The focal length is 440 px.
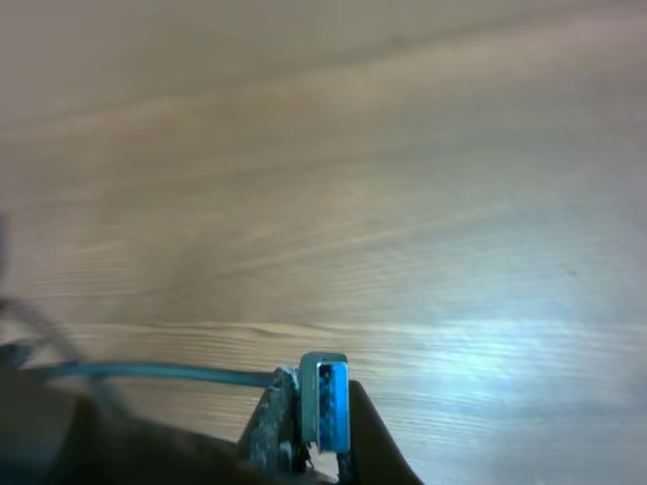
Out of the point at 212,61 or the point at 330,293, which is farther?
the point at 212,61

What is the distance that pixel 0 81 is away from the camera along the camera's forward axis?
74.0cm

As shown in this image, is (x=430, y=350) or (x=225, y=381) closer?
(x=430, y=350)

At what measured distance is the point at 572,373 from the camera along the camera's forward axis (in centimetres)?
39.5

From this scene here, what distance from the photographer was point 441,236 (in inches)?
18.94

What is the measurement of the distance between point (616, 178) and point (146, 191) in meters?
0.607

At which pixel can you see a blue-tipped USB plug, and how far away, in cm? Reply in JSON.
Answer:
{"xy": [322, 398], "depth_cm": 7.9}

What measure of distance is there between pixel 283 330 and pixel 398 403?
0.151 meters

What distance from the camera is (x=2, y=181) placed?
2.586 ft

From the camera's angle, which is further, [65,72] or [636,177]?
[65,72]

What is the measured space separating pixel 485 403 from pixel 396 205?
9.11 inches

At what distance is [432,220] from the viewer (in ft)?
1.613

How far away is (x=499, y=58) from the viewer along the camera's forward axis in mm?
535

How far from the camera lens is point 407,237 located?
494mm

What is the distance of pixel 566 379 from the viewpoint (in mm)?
395

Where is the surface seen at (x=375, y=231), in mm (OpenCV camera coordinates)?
(61, -13, 511)

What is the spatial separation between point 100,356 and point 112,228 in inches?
7.38

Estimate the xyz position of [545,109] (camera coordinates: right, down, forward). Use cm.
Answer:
(25.4, -15.2, 49.1)
